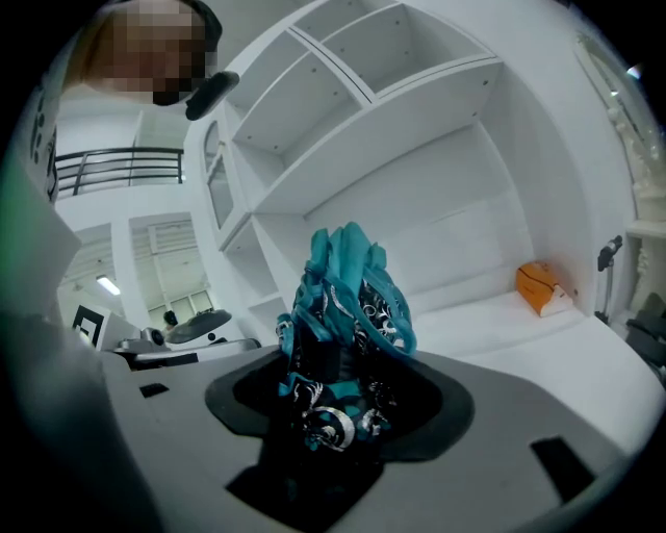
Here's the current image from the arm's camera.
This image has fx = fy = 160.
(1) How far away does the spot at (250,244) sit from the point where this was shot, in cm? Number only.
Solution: 62.1
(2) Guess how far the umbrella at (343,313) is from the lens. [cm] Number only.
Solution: 8.8
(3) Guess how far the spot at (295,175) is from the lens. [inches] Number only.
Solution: 13.5
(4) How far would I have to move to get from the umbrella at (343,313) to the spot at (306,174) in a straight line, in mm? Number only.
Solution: 387
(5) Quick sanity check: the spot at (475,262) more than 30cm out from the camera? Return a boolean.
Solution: True
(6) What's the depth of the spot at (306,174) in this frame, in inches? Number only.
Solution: 14.1
